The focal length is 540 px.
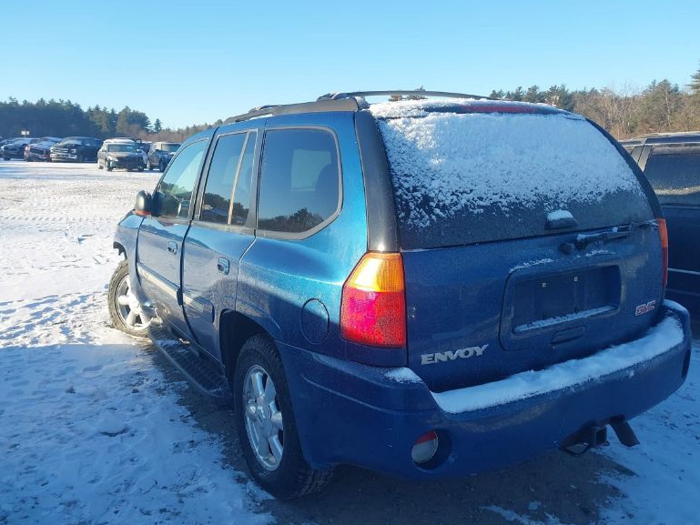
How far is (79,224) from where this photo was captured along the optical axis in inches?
477

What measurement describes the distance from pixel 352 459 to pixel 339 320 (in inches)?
23.0

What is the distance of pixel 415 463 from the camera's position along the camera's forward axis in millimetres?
2122

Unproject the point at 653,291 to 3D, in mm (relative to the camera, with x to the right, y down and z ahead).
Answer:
(1585, 152, 2810)

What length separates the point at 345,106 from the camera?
100 inches

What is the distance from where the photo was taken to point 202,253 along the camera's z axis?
3.37m

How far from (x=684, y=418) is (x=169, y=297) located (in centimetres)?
367

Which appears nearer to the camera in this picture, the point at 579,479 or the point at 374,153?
the point at 374,153

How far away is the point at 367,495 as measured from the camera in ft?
9.36

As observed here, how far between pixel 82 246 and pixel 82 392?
20.9 ft

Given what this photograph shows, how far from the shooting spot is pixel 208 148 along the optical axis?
12.3 ft

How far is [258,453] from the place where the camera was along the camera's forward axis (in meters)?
2.86

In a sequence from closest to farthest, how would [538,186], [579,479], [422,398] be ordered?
[422,398] → [538,186] → [579,479]

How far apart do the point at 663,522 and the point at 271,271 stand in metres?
2.23

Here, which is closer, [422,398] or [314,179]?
[422,398]

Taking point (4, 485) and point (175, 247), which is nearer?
point (4, 485)

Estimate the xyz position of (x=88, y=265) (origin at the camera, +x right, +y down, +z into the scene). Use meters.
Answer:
(-3.88, 0.04, 8.17)

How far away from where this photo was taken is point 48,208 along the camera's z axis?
48.1 ft

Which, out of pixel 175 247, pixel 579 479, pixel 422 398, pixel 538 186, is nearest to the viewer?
pixel 422 398

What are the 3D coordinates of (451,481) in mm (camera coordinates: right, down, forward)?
(551, 1195, 2952)

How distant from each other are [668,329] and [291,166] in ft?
7.01

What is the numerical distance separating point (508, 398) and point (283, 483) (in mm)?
1181

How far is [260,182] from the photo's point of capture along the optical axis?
2.96 m
